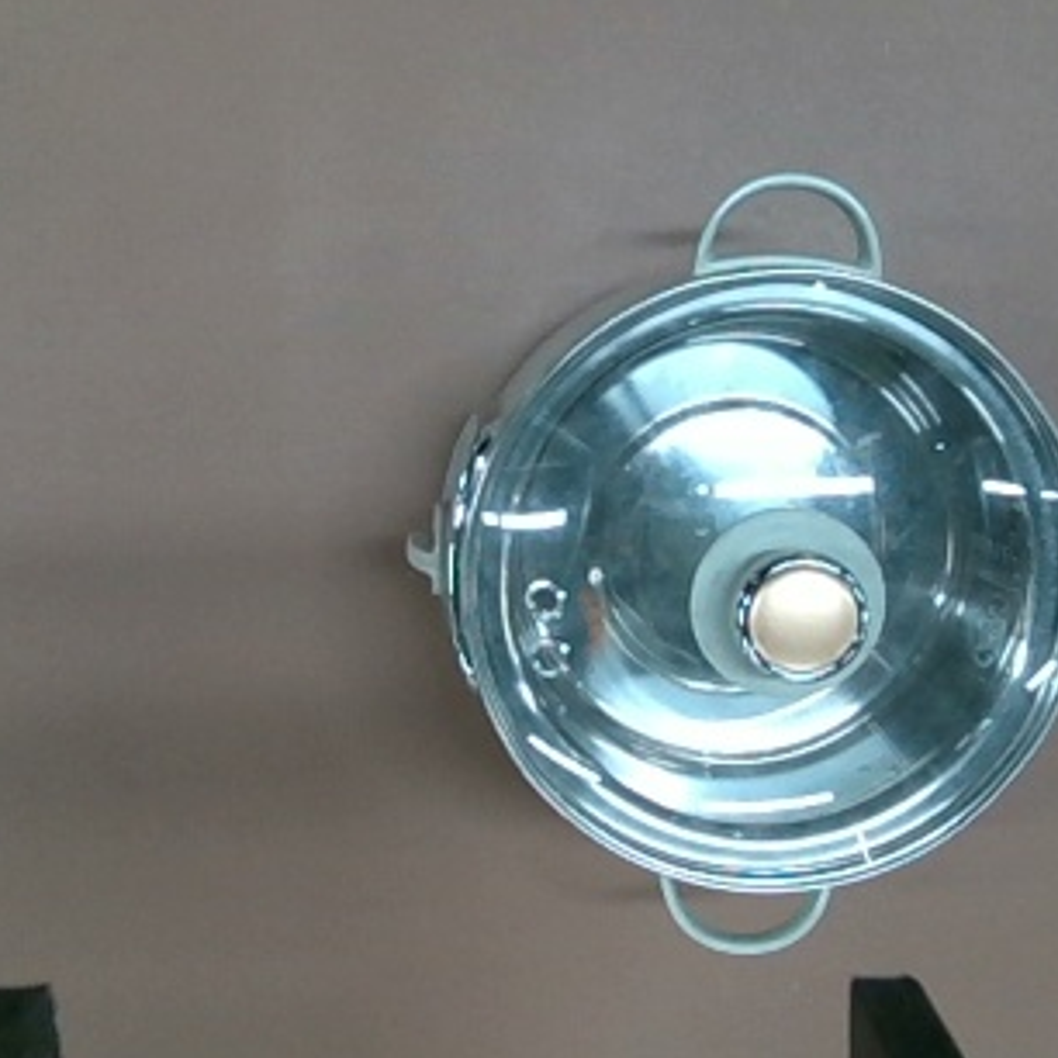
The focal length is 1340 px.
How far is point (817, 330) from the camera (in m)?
0.54
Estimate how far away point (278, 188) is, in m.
0.62
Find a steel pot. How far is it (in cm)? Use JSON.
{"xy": [755, 554], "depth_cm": 47.2}
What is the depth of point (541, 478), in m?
0.56
